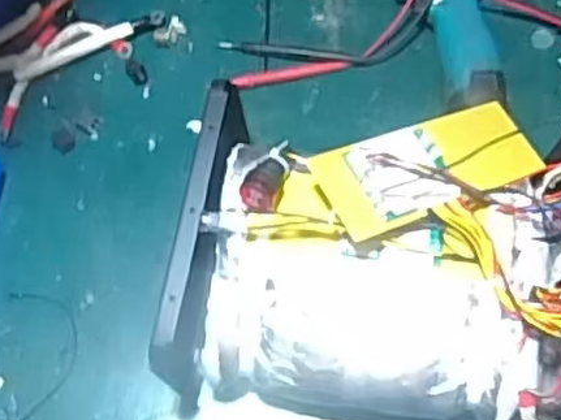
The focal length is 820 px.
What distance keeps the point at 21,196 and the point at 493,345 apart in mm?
430

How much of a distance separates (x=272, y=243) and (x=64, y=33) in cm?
33.6

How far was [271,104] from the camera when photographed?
773mm

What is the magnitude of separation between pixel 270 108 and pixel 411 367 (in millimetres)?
297

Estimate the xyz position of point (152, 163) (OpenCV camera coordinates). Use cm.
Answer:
(-11.8, -4.3, 75.6)

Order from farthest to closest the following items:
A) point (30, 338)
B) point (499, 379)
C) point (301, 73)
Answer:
point (301, 73) > point (30, 338) > point (499, 379)

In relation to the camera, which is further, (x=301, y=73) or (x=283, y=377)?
(x=301, y=73)

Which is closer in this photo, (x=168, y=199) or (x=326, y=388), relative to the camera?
(x=326, y=388)

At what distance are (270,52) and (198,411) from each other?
0.342m

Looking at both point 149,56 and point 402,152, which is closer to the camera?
point 402,152

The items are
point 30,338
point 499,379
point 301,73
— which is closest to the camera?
point 499,379

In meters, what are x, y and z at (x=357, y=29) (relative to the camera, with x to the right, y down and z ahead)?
(0.075, -0.178, 0.816)

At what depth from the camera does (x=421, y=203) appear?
1.905 ft

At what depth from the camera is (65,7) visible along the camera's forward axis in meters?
0.804

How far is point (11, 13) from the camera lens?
78.3 centimetres

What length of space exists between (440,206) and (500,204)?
5.4 centimetres

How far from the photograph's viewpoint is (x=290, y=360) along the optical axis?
59.2 centimetres

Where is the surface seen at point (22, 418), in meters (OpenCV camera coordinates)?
(-0.213, 0.172, 0.668)

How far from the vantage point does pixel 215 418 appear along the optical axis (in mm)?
677

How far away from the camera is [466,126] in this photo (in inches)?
25.30

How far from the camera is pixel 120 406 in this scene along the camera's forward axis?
0.680 m

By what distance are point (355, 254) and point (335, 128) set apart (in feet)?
0.677

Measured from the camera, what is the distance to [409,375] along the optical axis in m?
0.586
